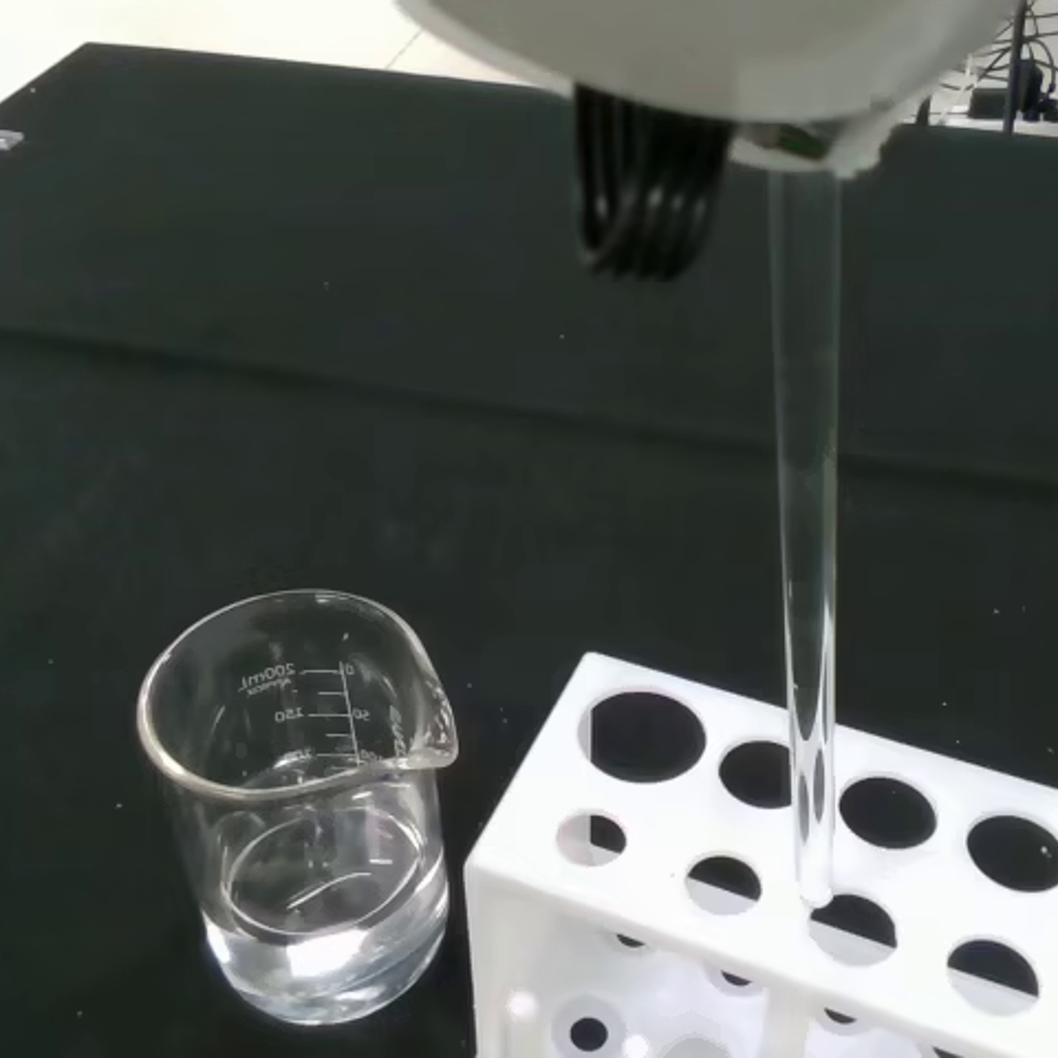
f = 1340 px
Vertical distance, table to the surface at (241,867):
2.5 in
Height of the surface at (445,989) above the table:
0.0 in
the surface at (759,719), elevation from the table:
3.4 in
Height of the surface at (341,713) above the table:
2.2 in
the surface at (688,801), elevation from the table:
3.5 in
